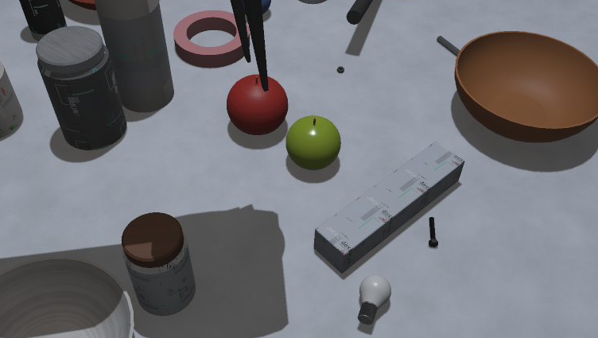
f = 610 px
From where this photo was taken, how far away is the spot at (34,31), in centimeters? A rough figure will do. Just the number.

93

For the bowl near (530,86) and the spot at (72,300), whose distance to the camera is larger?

bowl near (530,86)

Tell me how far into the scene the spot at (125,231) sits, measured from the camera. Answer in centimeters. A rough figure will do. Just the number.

58

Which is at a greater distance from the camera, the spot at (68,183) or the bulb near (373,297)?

spot at (68,183)

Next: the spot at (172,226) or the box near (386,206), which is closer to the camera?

spot at (172,226)

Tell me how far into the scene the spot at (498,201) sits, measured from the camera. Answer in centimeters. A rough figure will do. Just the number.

75

